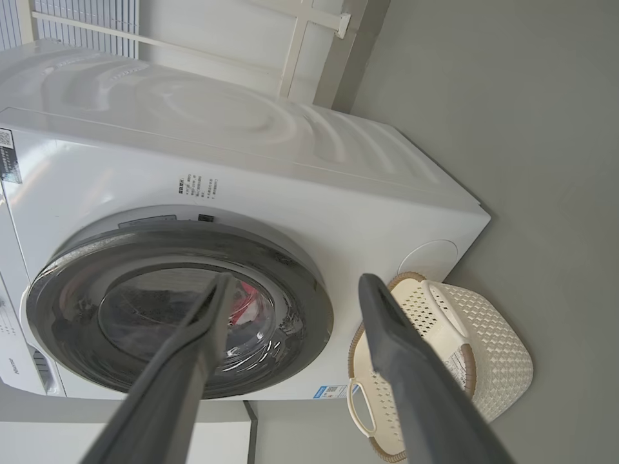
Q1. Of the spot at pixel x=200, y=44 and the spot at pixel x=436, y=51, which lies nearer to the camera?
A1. The spot at pixel x=436, y=51.

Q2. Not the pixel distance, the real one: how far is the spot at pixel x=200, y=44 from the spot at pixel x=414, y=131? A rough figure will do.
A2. 0.89 meters.

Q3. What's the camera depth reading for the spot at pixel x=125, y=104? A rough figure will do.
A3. 0.46 meters.

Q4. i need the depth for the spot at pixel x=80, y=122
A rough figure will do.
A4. 0.37 meters.

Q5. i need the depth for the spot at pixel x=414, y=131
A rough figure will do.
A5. 0.83 meters.

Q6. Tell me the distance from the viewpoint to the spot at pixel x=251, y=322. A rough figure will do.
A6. 0.67 meters.

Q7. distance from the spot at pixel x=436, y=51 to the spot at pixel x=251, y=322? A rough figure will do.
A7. 0.76 meters.

